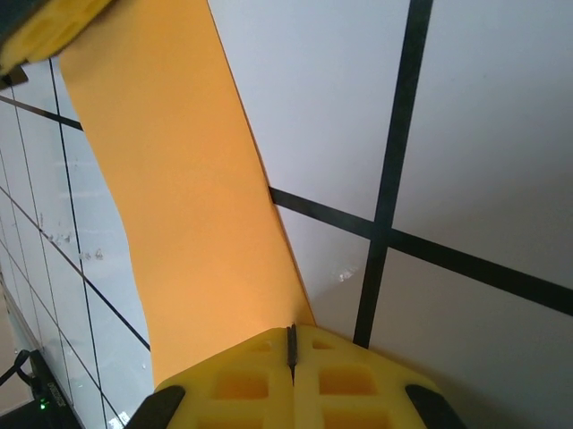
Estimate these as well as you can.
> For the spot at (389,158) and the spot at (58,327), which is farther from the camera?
In this photo, of the spot at (389,158) and the spot at (58,327), the more distant one is the spot at (58,327).
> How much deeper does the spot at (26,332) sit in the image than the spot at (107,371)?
Measured from the camera, the spot at (26,332) sits behind the spot at (107,371) by 25.5cm.
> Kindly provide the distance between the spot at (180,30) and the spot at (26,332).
The straight-line distance between the spot at (180,30) and the spot at (26,332) is 56.4cm.
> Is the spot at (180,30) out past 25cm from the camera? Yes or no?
no
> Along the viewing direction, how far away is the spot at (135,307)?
Measured from the camera, the spot at (135,307) is 17.8cm away.
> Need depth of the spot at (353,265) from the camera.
The camera's distance to the spot at (353,265) comes out to 7.8cm.
